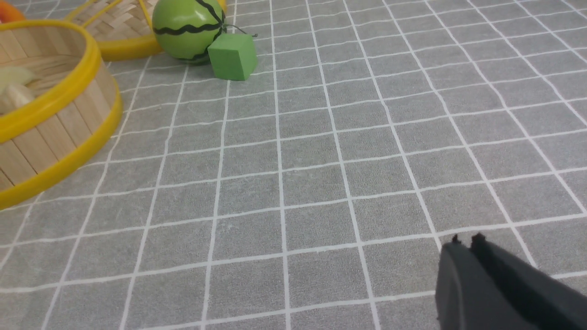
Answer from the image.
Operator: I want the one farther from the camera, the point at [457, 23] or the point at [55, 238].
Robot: The point at [457, 23] is deeper.
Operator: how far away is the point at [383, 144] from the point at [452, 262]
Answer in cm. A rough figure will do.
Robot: They're about 24 cm apart.
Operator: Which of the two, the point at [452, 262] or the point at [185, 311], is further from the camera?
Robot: The point at [185, 311], by depth.
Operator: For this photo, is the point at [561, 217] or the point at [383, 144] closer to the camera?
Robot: The point at [561, 217] is closer.
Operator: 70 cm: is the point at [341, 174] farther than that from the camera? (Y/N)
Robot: N
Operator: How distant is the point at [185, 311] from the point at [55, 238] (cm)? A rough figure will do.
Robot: approx 13 cm
